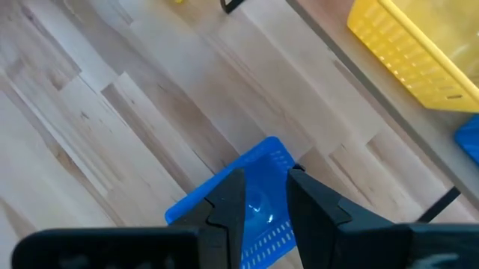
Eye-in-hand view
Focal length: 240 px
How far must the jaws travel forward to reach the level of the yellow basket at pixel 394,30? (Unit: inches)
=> It's 2.3 inches.
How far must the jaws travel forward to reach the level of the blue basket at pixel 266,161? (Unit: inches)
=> It's 7.7 inches.
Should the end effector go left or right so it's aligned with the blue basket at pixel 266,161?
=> The answer is right.
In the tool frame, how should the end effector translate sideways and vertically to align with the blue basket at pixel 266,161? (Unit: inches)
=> The gripper should go 0.9 inches to the right and 3.5 inches down.
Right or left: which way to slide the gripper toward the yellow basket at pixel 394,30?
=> Pretty sure it's right.
